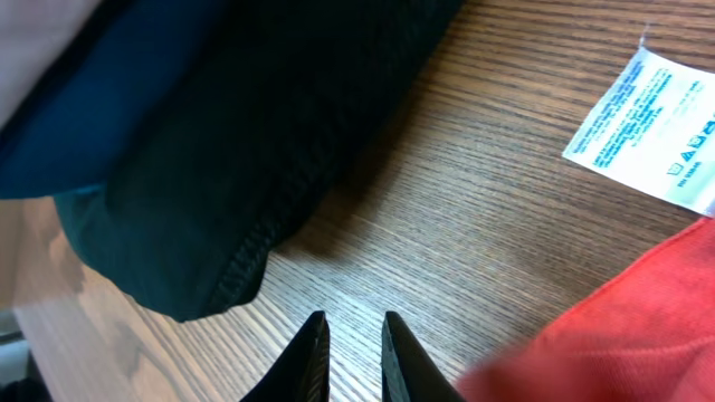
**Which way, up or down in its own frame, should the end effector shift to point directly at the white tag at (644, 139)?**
up

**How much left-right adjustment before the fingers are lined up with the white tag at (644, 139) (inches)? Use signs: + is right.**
+3.2

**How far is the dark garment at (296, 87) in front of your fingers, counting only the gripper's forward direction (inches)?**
2.2

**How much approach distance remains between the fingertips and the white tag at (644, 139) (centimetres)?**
2.8

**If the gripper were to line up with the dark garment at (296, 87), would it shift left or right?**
left

